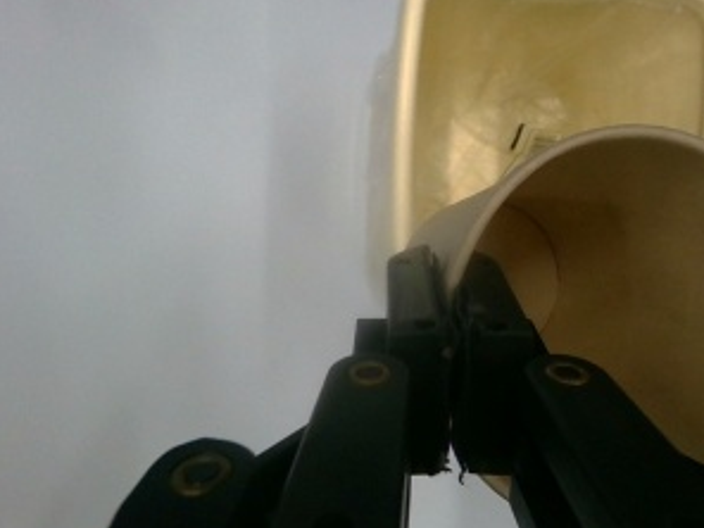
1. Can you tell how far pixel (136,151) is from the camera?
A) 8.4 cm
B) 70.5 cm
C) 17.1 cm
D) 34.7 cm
D) 34.7 cm
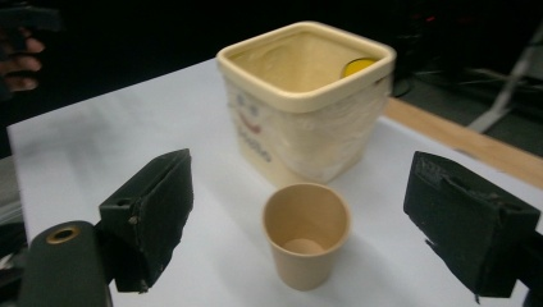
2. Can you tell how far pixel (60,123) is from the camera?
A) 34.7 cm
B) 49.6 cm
B) 49.6 cm
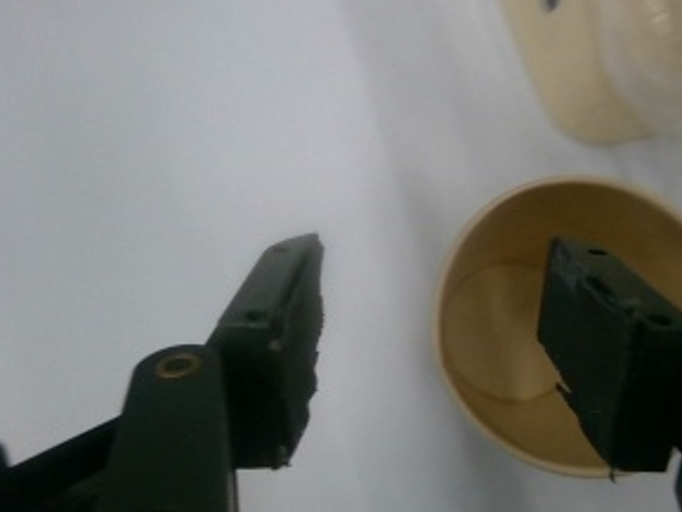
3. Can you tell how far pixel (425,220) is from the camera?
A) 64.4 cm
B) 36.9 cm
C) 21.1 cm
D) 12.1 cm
C) 21.1 cm
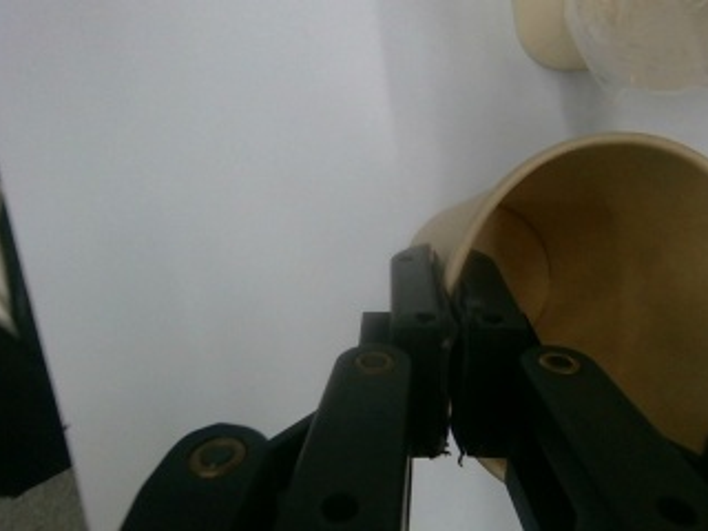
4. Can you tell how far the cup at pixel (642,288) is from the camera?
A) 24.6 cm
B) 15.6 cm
B) 15.6 cm
